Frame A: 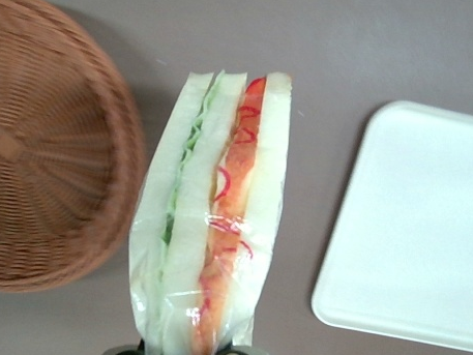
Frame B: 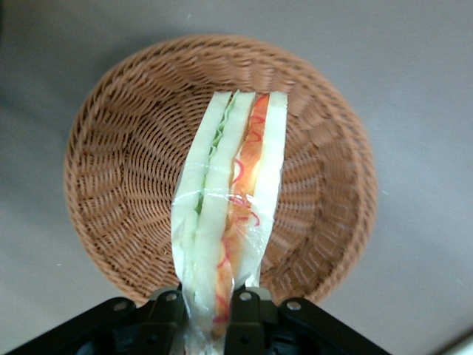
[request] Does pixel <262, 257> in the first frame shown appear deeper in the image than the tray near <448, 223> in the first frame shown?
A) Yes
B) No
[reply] B
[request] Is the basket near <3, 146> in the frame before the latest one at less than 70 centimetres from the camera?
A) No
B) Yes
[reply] B
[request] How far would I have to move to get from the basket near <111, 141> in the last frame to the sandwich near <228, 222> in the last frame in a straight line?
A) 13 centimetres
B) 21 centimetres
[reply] B
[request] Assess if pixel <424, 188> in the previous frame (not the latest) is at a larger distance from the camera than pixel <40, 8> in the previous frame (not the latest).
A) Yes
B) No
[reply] A
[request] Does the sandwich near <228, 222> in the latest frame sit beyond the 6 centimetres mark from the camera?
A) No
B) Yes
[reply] B
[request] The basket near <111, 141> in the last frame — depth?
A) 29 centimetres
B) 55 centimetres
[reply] A
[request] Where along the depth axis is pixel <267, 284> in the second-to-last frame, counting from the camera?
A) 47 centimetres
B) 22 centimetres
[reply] A
